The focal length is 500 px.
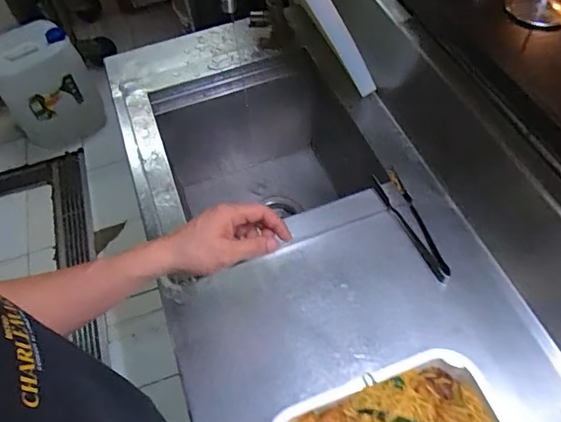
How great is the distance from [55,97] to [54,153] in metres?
0.24

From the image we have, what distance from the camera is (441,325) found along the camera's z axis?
61.5 centimetres

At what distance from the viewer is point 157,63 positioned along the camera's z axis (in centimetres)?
98.1

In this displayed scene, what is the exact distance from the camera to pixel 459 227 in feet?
2.29

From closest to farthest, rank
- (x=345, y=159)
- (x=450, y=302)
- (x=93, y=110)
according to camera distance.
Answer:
(x=450, y=302) → (x=345, y=159) → (x=93, y=110)

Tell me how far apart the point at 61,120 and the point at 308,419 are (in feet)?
5.99

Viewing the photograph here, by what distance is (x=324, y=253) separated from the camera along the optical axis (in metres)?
0.69

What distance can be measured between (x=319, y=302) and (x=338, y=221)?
125 mm

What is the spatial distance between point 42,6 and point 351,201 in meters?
1.88

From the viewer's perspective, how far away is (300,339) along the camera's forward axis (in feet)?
2.04

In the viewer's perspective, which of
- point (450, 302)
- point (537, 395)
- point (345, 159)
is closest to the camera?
point (537, 395)

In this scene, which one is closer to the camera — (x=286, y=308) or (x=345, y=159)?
(x=286, y=308)

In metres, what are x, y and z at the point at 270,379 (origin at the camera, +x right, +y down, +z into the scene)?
(-0.012, 0.198, 0.590)

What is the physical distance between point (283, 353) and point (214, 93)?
0.54 metres

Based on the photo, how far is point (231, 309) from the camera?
0.66 metres

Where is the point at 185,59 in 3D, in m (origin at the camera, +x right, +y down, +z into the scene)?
(-0.186, -0.296, 0.982)

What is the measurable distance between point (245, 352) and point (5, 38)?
6.082 ft

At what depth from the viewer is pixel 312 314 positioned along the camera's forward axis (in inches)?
25.33

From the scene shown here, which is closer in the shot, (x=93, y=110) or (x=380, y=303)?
(x=380, y=303)

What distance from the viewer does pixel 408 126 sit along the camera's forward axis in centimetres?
84.8

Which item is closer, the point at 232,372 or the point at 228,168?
the point at 232,372

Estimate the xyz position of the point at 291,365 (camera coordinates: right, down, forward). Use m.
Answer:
(0.013, 0.184, 0.600)

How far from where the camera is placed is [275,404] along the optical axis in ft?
1.88
